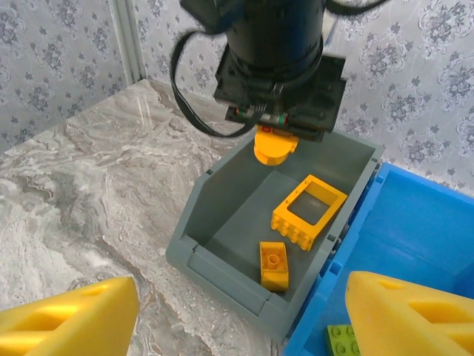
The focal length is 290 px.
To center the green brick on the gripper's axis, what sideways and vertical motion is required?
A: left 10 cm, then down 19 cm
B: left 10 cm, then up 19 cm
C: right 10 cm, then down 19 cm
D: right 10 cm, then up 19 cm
C
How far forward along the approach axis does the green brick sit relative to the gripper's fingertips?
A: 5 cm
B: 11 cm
B
